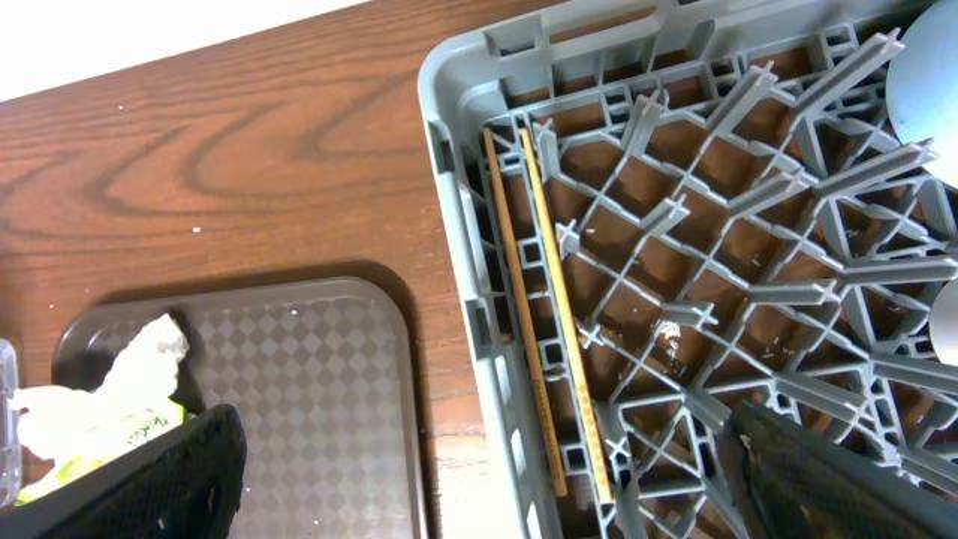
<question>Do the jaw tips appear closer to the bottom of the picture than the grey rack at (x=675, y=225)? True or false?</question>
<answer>True.</answer>
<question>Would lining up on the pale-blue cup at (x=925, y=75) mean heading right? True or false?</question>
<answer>true</answer>
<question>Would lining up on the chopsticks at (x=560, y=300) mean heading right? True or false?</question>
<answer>true</answer>
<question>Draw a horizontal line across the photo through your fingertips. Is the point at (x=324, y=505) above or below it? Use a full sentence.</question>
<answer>In the photo, the point at (x=324, y=505) is below the fingertips.</answer>
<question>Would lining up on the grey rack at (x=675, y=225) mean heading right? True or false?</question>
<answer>true</answer>
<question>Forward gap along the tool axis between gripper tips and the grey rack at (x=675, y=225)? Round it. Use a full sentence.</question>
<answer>Along the gripper's pointing direction, the grey rack at (x=675, y=225) lies ahead of the fingertips by 9 in.</answer>
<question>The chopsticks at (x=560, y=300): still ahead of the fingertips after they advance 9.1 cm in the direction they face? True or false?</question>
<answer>true</answer>
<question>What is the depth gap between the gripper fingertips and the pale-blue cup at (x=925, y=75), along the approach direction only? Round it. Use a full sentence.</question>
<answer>Along where the gripper points, the separation between its tips and the pale-blue cup at (x=925, y=75) is 7 in.</answer>
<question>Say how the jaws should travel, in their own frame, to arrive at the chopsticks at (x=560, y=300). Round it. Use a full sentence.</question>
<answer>In the end effector's own frame, reaching the chopsticks at (x=560, y=300) takes a move of 2 in to the right, 3 in down and 8 in forward.</answer>
